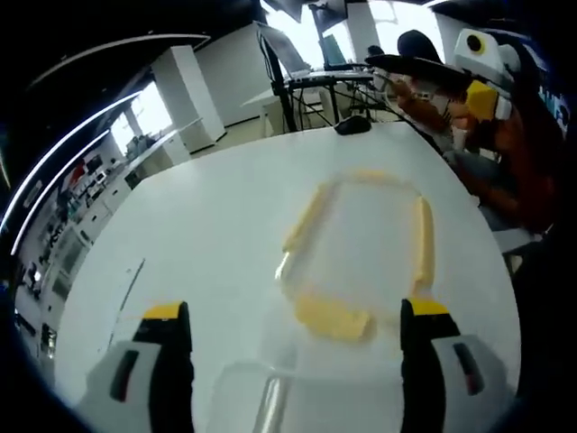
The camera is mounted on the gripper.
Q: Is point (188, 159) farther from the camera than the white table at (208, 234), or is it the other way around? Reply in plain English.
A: Point (188, 159).
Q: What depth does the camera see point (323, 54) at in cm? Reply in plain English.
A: It's about 99.9 centimeters away.
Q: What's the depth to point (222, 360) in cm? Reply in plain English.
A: About 13.8 centimeters from the camera.
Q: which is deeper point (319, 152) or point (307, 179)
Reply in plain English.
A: Point (319, 152) is more distant.
